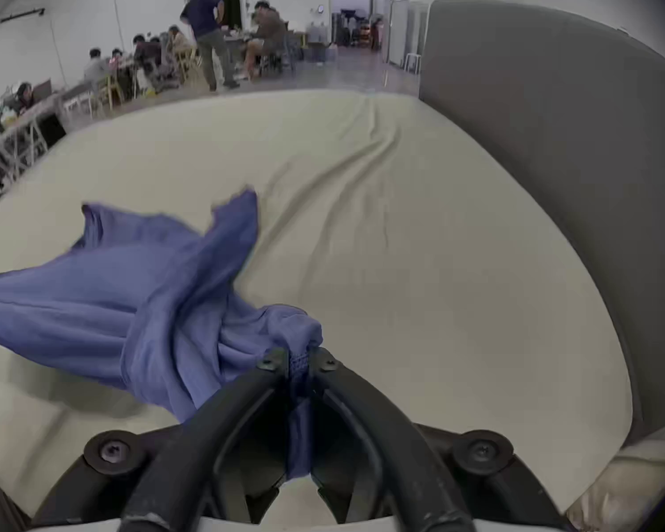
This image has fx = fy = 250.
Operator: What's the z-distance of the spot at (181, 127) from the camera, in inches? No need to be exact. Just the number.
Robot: 26
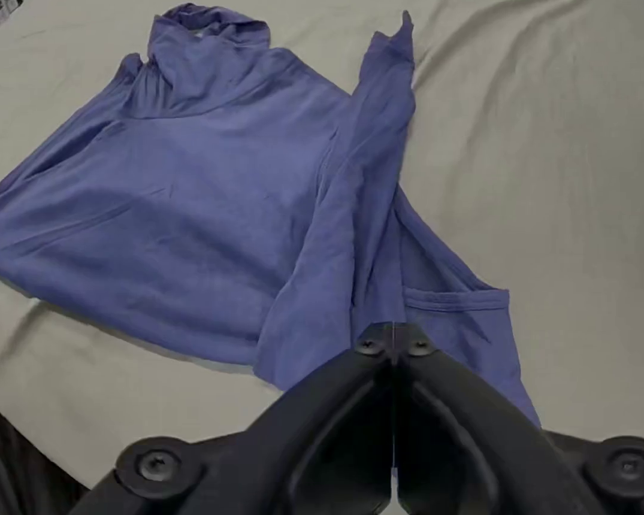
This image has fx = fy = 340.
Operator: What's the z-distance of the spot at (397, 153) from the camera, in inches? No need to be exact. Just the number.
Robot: 11
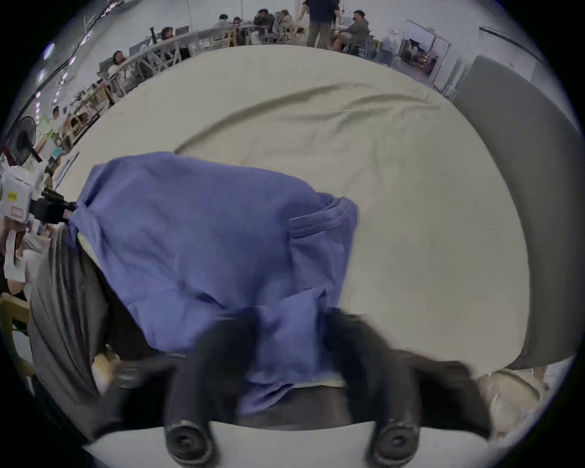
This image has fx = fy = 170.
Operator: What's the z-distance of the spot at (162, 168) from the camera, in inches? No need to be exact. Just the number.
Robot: 8
